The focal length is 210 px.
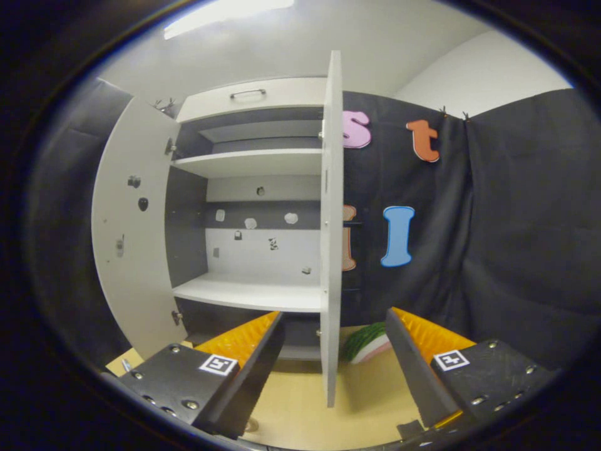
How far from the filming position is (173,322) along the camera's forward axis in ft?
1.566

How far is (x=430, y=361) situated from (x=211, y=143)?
952 mm

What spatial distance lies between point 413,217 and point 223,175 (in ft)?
2.807

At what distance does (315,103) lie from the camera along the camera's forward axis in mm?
469

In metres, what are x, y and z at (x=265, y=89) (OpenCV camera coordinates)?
(-0.127, -0.470, 0.478)

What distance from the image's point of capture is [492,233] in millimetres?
644

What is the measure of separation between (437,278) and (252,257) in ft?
3.004

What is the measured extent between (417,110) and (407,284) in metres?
1.082

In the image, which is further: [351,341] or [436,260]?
[436,260]

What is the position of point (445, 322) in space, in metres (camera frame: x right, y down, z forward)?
(0.849, 0.673, 0.844)

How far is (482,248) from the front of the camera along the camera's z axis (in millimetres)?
697

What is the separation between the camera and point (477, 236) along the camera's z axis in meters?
0.735

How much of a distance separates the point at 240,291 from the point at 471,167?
1.332 metres

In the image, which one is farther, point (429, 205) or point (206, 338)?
point (429, 205)

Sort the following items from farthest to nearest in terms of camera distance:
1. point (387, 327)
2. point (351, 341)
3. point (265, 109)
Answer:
point (351, 341) → point (265, 109) → point (387, 327)

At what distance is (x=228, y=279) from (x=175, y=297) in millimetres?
242

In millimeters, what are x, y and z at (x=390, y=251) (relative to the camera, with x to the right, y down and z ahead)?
(409, 136, 847)

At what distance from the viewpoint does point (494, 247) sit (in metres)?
0.623

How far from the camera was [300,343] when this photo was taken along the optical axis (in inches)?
24.26

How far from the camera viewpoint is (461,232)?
0.802 meters

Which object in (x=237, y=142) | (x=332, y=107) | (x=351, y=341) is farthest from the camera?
(x=237, y=142)

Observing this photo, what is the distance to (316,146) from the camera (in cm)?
75.2

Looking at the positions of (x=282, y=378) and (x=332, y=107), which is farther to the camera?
(x=282, y=378)
